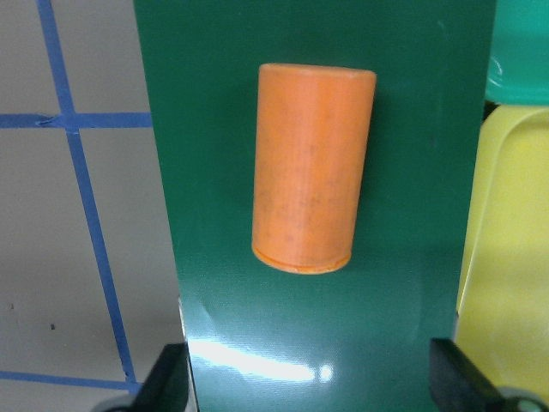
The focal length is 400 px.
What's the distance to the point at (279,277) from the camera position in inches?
8.4 inches

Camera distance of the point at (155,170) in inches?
10.9 inches

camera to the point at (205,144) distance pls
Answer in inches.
7.5 inches

